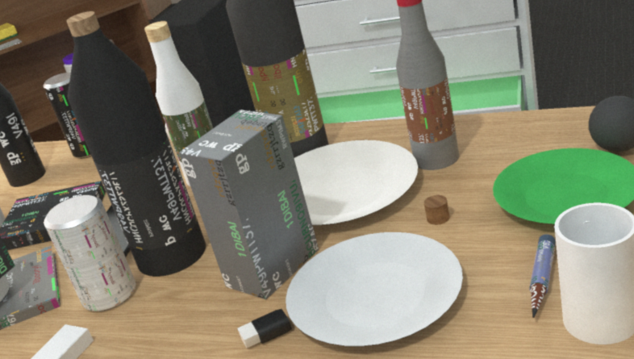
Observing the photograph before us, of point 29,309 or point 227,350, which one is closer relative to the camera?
point 227,350

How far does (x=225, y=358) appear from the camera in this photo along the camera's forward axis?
0.791m

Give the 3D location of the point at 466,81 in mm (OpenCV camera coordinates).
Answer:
(399, -261, 2121)

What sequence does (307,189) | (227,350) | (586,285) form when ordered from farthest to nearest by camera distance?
(307,189), (227,350), (586,285)

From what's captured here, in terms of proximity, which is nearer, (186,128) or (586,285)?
(586,285)

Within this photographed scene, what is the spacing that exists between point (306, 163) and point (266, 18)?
202 millimetres

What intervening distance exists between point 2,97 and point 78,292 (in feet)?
1.460

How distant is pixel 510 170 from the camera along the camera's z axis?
3.095 feet

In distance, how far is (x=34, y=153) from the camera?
1.260m

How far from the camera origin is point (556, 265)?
0.801m

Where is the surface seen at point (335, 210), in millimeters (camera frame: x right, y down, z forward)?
(22, 39, 978)

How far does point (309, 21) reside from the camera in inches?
80.32

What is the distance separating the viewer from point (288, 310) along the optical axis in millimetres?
809

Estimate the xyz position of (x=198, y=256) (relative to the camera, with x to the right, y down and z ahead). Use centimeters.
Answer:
(-14.4, 9.3, 95.8)

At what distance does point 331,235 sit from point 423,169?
0.550 feet

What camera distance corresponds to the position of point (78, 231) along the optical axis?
0.854 m

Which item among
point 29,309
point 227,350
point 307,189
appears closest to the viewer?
point 227,350

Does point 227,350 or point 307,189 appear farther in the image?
point 307,189

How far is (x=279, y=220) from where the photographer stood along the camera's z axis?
0.856m

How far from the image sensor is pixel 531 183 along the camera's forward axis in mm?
931

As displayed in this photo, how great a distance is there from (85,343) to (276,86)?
406mm

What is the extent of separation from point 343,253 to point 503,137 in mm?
309

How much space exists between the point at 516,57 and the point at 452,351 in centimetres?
137.3
